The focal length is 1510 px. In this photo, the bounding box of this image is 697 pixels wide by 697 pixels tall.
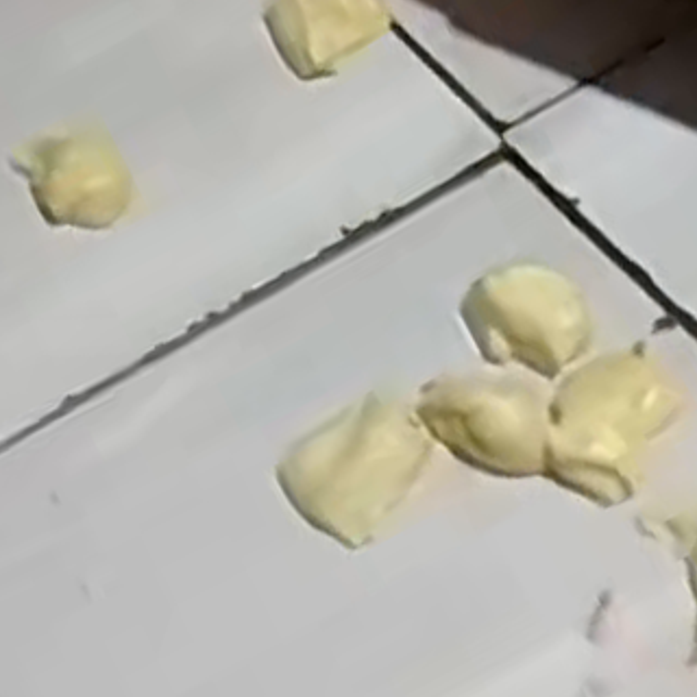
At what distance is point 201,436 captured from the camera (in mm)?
594

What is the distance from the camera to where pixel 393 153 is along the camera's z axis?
2.219ft

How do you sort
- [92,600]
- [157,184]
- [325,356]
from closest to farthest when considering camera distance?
[92,600], [325,356], [157,184]

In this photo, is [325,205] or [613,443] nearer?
[613,443]

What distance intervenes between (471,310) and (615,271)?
6.9cm

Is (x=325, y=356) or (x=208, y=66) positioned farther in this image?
(x=208, y=66)

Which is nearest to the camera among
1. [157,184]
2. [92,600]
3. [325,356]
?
[92,600]

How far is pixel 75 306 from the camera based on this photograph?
0.650 meters

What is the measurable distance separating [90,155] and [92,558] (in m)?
0.196

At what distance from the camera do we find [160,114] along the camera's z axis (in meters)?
0.706

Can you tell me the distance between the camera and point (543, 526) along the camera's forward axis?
22.16 inches

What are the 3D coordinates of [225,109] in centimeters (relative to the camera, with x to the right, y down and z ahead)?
(-5.7, -11.1, 70.7)

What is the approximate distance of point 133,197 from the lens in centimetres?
68.0

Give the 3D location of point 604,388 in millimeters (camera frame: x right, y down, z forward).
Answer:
(99, 16, 587)

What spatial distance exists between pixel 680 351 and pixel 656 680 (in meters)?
0.140

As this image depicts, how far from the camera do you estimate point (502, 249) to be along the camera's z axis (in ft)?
2.136

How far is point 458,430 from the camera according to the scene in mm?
586

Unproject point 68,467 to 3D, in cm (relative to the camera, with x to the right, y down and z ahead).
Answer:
(-11.1, 4.7, 59.6)

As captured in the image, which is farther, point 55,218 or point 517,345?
point 55,218

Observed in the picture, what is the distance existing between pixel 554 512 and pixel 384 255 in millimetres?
146

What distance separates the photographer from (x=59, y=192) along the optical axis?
2.185ft

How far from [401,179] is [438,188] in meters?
0.017

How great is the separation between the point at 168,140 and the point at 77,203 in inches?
2.31
